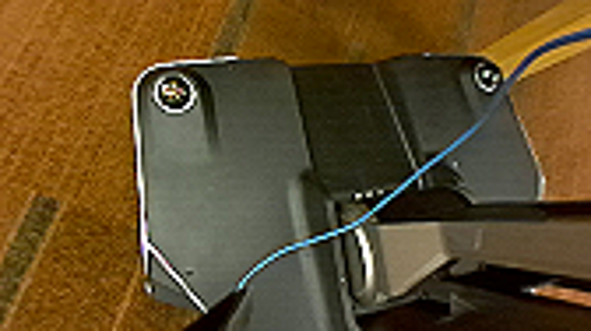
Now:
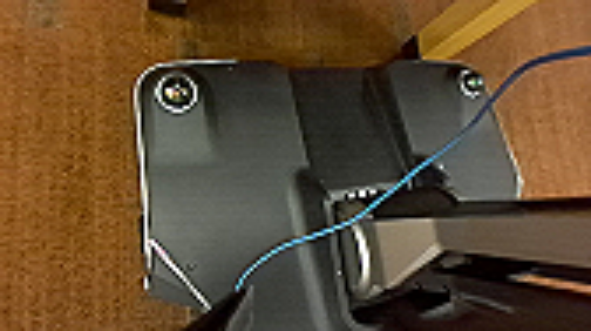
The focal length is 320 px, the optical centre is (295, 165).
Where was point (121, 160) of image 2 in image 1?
hidden
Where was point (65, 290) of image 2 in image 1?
[60, 183]
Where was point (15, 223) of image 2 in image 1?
[49, 108]
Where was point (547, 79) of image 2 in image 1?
out of view
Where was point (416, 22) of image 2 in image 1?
hidden
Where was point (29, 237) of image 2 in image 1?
[54, 124]
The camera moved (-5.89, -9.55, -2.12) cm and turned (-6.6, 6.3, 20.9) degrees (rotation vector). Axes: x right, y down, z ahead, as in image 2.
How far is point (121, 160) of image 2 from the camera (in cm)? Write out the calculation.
In image 1: hidden, so can't triangulate
Estimated depth ≈ 66.4 cm
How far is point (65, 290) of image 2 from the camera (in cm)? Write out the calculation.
In image 1: (60, 183)
Lens distortion: small
Without the rotation = (60, 183) rotated by (6.6, -6.3, -20.9) degrees = (24, 242)
Parallax in y = 242 − 290 = -48 px
Pixels from centre = 242 − 165 = 77 px
Depth = (focal length × move down − pixels from centre × move ahead) / parallax = (320 × (-9.55) − 77 × (-2.12)) / (-48) = (-3056 − (-163.24)) / (-48) = -2892.76 / (-48) = 60.3 cm
